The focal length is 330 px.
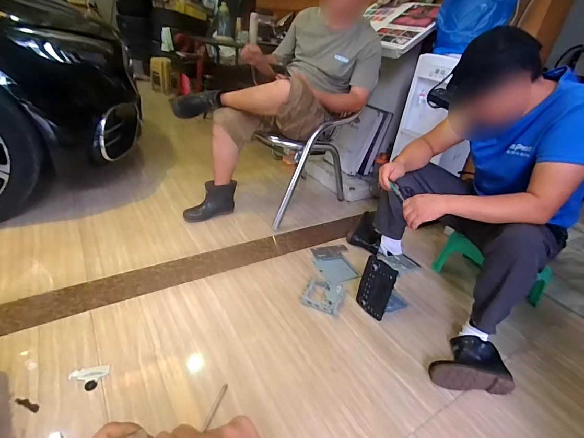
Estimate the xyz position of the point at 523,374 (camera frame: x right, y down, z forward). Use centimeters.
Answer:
(73.1, 49.0, 104.9)

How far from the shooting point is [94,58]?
5.183 feet

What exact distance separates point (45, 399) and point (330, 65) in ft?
5.135

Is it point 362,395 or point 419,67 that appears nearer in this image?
point 362,395

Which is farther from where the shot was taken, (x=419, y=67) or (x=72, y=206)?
(x=72, y=206)

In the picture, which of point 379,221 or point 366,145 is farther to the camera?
point 366,145

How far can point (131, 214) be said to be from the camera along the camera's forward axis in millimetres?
1597

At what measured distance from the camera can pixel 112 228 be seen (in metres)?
1.492

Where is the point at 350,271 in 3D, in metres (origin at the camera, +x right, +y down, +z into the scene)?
(0.243, 0.215, 1.377)

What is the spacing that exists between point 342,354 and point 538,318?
2.574 ft

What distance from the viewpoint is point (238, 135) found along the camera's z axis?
1.476 metres

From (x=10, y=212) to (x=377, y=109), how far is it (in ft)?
6.109

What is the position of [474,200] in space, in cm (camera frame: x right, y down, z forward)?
(50.2, -5.1, 91.5)

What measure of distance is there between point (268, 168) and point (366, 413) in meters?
1.632

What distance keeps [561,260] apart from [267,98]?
4.512 feet

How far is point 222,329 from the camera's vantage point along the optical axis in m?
1.075

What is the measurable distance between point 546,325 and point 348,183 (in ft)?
3.748

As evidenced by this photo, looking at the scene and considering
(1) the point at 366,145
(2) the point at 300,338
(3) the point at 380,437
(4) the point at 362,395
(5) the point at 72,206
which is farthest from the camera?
(1) the point at 366,145

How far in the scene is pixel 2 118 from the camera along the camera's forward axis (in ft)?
4.153

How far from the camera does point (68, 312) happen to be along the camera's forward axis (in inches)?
43.15

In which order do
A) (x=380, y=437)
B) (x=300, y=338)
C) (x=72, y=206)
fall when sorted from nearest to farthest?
(x=380, y=437)
(x=300, y=338)
(x=72, y=206)

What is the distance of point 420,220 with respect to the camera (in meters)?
0.967

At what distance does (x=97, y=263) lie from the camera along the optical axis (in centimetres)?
127.5
